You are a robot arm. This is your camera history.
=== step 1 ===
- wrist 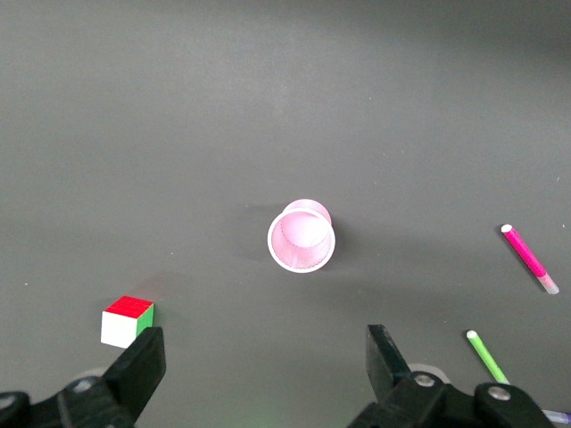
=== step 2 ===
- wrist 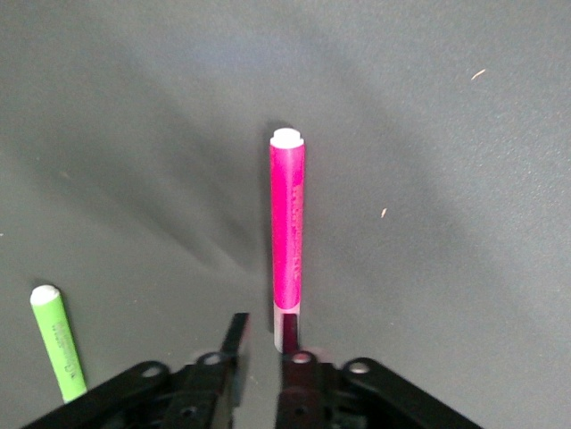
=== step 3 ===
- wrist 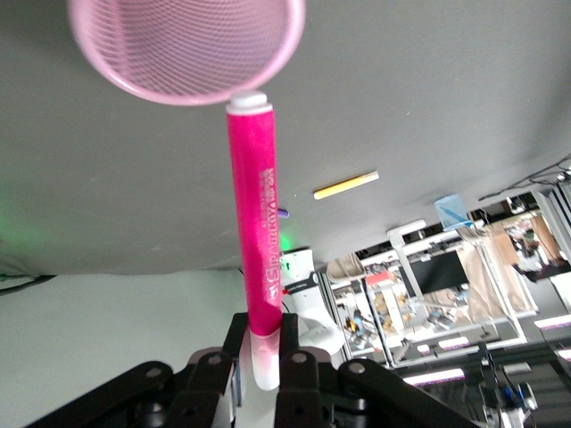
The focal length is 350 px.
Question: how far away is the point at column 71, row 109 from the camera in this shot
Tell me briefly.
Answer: 29 centimetres or so.

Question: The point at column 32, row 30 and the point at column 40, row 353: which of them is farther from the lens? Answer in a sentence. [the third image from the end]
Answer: The point at column 40, row 353 is the farther one.

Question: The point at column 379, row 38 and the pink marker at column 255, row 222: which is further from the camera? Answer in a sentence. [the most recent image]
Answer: The point at column 379, row 38 is deeper.

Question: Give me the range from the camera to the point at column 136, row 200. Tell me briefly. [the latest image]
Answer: About 48 centimetres.

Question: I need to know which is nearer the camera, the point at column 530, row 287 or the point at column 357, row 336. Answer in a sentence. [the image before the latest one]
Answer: The nearer one is the point at column 530, row 287.

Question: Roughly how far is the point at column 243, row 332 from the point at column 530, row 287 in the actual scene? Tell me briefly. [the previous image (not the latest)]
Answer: 15 centimetres or so.

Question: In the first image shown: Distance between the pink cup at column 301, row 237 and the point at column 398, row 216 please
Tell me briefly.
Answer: Close to 15 centimetres.

